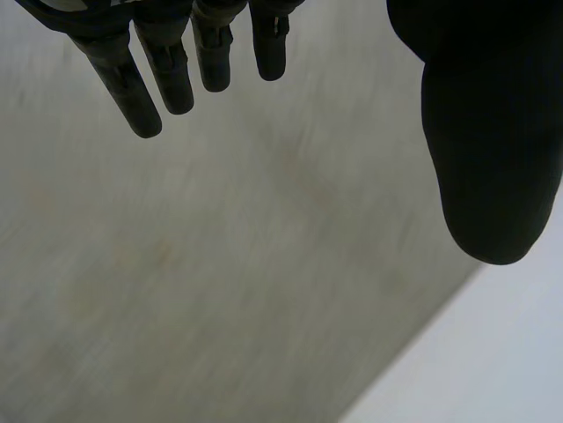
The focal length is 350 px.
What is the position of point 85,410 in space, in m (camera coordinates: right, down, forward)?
(-0.292, 0.291, 0.508)

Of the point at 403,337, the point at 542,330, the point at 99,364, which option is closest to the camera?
the point at 542,330

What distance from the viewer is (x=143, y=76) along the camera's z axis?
597 mm

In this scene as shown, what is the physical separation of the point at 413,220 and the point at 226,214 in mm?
357

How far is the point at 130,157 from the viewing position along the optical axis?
0.574 m

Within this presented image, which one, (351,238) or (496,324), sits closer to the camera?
(496,324)

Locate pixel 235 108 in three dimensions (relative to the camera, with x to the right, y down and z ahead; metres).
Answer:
(-0.085, -0.191, 0.624)

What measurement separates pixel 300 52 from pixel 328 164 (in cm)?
22.8

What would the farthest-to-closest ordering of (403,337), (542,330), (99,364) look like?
1. (403,337)
2. (99,364)
3. (542,330)

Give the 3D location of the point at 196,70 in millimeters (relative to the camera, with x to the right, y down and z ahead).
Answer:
(-154, -260, 619)

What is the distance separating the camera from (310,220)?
623mm

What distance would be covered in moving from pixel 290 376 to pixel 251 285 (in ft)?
0.542

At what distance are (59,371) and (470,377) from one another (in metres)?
0.585

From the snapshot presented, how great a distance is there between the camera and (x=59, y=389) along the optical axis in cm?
50.5

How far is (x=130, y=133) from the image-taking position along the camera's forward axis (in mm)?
580

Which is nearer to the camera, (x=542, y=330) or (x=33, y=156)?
(x=542, y=330)

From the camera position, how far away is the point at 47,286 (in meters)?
0.521

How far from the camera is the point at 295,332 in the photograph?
58.8cm

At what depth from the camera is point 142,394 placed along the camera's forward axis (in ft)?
1.729

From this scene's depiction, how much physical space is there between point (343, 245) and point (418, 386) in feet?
0.820

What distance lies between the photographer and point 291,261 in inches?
23.83

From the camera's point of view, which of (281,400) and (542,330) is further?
(281,400)

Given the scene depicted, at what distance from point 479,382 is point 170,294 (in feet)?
1.499
